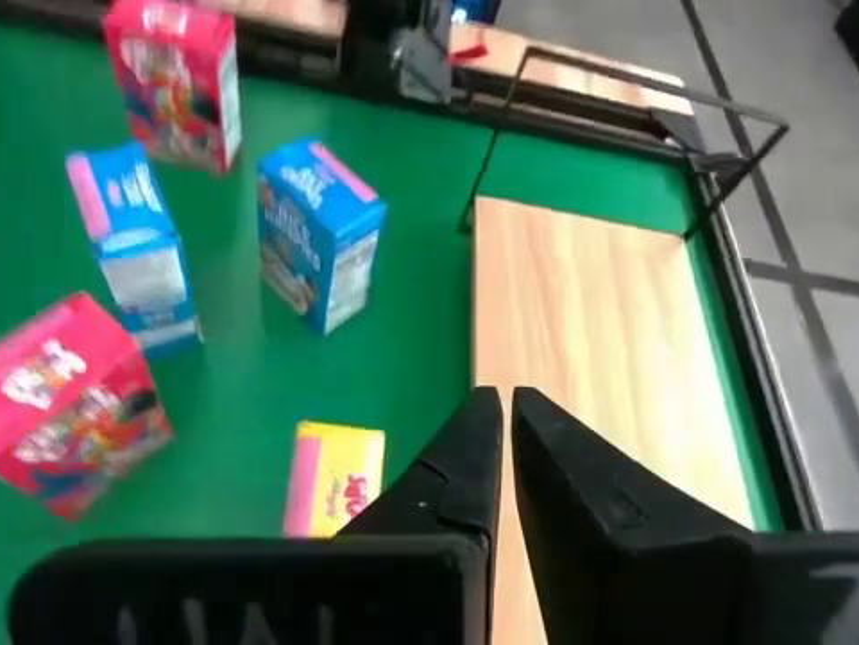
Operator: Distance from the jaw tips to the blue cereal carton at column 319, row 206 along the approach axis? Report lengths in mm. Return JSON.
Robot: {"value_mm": 242}
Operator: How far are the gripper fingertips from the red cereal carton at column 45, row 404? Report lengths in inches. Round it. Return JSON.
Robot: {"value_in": 9}
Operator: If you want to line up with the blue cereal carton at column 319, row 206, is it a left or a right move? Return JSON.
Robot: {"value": "left"}
